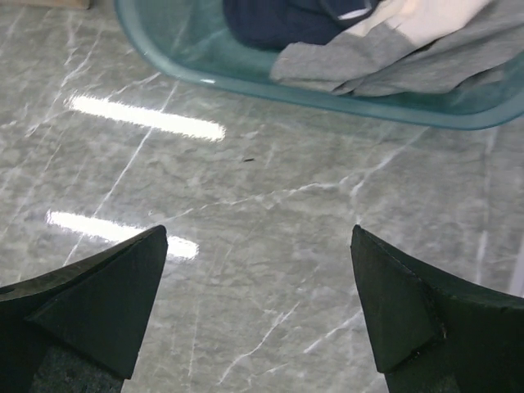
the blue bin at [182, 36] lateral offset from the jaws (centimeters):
8.5 to the left
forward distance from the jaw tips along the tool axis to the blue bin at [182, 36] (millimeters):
256
